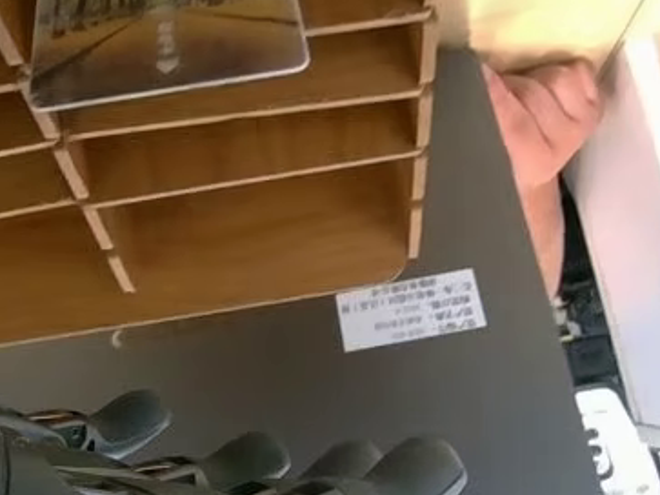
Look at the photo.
From the lens, the organizer at (219, 224) is about 294 millimetres away.
Looking through the camera, the point at (351, 415) is about 374 millimetres away.
The actual distance between the organizer at (219, 224) and the point at (599, 224) is close to 474 millimetres.
The distance from the camera to the point at (457, 26) is 463 millimetres.
From the lens, the point at (633, 464) is about 2188 millimetres away.
How much farther the point at (186, 253) is than the point at (208, 19) from the camera: 124 millimetres.
